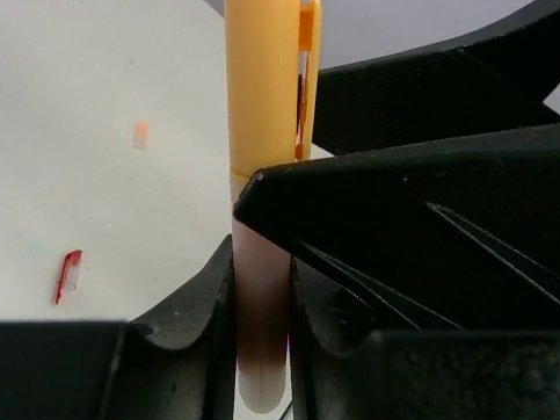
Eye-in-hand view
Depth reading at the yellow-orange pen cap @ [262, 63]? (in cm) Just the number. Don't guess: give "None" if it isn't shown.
8.1
